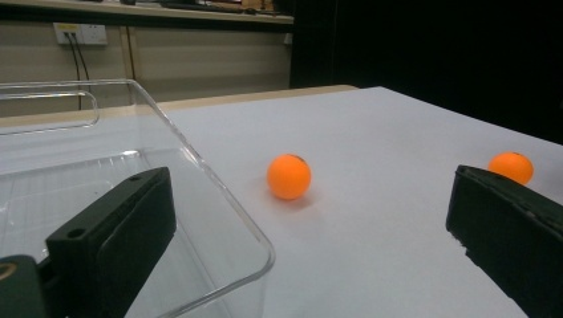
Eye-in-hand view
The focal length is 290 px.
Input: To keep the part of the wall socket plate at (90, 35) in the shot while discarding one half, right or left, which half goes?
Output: right
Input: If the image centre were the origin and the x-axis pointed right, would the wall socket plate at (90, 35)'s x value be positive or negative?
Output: negative
